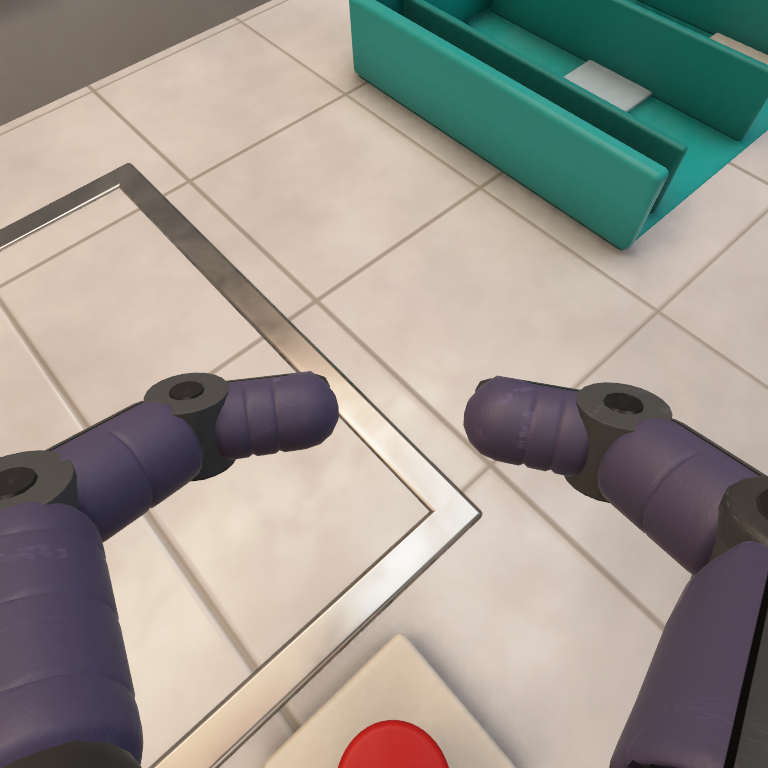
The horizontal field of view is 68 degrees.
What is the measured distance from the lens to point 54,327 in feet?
1.397

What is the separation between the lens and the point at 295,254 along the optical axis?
45.6cm

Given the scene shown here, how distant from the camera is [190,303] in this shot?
43.4 centimetres

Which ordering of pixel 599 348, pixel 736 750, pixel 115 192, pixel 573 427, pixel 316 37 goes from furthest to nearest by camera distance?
1. pixel 316 37
2. pixel 115 192
3. pixel 599 348
4. pixel 573 427
5. pixel 736 750

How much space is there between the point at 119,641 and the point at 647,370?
39.1cm

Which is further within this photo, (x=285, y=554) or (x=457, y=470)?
(x=457, y=470)

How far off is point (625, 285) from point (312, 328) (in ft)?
0.784

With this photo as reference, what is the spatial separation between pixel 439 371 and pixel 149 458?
1.020ft

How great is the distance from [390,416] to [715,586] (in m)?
0.313

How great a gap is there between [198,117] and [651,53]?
0.424 metres

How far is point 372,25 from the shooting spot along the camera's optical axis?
0.507 meters

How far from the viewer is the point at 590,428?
0.105 meters

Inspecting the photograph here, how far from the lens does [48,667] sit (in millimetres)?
60

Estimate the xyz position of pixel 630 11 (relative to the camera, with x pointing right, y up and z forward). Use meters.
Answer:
(0.220, 0.333, 0.508)

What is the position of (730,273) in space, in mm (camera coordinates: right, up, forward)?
(265, 85, 435)

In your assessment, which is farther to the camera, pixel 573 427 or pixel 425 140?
pixel 425 140

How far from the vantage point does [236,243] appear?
0.463m

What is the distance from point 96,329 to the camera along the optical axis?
424mm

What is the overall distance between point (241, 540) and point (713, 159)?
19.56 inches

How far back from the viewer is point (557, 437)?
10.7 centimetres

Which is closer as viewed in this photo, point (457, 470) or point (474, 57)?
point (457, 470)

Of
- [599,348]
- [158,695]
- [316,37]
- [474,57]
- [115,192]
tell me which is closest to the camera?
[158,695]

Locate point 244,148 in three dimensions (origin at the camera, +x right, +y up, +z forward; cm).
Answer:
(-12.8, 21.6, 52.2)
